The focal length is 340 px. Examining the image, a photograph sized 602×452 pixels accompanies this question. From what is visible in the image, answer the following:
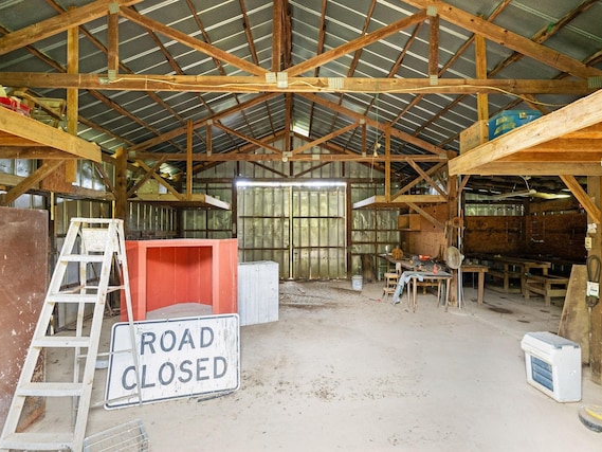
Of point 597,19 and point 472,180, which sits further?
point 472,180

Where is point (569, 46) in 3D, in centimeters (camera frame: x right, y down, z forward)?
(349, -234, 437)

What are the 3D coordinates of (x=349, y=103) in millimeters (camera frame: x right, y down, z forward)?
(1301, -3268, 9033)

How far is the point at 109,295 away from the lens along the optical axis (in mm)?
8209

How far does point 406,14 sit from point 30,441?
21.4 feet

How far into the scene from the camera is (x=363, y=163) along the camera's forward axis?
13628 mm

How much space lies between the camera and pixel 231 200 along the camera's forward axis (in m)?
13.5

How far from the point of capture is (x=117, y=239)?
357 centimetres

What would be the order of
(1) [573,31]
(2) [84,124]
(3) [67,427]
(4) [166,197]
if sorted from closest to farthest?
(3) [67,427] → (1) [573,31] → (2) [84,124] → (4) [166,197]

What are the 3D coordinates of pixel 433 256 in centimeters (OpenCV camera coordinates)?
(417, 97, 1064)

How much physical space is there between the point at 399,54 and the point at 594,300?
4.82 m

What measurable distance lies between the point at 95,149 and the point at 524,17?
5450 millimetres

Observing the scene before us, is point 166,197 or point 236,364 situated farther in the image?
point 166,197

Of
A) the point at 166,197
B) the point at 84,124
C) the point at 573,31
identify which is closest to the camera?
the point at 573,31

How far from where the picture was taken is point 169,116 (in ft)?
26.8

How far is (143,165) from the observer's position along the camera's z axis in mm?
9158

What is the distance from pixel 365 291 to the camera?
10.8 meters

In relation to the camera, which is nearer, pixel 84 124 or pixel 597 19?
pixel 597 19

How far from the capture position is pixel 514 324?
6892 mm

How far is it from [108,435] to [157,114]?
659 cm

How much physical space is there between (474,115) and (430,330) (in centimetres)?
457

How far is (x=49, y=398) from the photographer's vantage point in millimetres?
3961

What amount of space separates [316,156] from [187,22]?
5064mm
